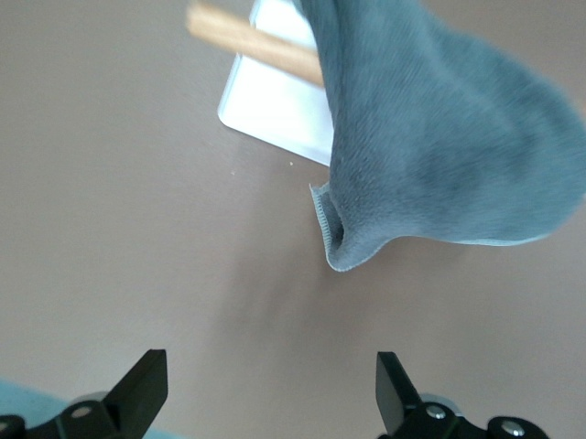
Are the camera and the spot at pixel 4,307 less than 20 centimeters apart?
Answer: no
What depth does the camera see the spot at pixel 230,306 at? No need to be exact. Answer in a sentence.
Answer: The spot at pixel 230,306 sits about 31 centimeters away.
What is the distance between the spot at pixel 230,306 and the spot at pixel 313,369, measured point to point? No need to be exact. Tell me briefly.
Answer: roughly 10 centimeters
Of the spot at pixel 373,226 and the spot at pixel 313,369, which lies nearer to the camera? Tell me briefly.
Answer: The spot at pixel 373,226.
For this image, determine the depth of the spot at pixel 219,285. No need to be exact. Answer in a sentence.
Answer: It's 31 centimeters away.
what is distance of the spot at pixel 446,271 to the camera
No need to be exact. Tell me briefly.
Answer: Looks like 32 centimeters.
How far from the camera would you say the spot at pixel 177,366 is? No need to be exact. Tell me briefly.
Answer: Around 32 centimeters.
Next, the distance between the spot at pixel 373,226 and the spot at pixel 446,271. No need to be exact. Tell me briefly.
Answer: Looks like 19 centimeters.
